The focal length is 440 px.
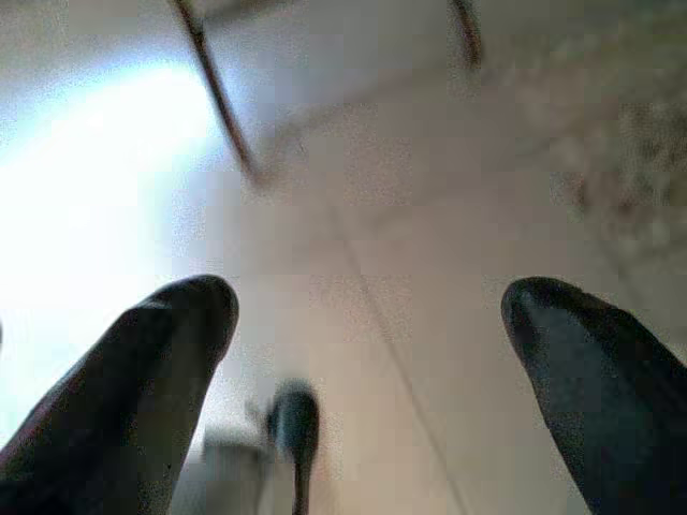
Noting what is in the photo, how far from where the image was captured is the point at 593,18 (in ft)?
2.891

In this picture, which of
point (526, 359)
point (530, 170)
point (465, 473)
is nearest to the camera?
point (526, 359)

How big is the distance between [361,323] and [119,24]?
0.773m

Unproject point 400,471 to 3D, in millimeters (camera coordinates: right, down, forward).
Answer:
(77, 301, 596)

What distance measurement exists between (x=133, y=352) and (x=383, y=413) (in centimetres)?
59.4

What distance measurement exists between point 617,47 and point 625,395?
1.046 m

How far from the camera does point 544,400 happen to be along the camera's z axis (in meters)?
0.086

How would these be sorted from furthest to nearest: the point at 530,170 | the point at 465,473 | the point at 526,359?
the point at 530,170, the point at 465,473, the point at 526,359

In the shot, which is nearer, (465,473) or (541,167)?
(465,473)

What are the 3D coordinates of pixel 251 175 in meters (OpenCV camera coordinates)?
(-0.153, -0.128, 0.717)

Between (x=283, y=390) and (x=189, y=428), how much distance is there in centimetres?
57.8

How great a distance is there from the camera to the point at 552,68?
861 millimetres

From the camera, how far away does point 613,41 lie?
0.872 metres

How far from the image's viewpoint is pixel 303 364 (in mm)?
638

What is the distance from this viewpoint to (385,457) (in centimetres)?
60.1

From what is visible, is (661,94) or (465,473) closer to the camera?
(465,473)

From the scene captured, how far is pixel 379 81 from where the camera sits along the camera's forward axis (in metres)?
0.814

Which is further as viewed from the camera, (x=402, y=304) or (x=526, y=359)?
(x=402, y=304)

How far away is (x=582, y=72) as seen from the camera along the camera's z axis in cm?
85.8

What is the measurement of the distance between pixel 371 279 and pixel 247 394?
24.9cm

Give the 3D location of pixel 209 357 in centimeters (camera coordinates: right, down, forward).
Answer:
(-2.7, 2.1, 8.7)

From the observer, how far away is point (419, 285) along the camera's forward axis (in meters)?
0.653

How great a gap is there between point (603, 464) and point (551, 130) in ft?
2.860
